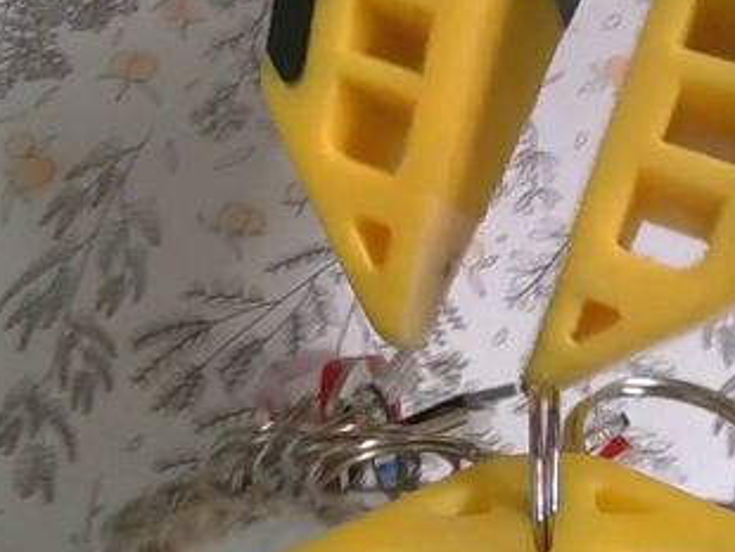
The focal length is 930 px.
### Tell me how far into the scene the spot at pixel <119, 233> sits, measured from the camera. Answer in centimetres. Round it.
28 centimetres

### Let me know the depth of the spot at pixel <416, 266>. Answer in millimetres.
115 millimetres

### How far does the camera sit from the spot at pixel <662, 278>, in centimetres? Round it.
10 centimetres

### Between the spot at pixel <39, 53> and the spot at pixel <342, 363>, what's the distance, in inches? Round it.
6 inches

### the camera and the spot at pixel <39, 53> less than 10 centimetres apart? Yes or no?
no

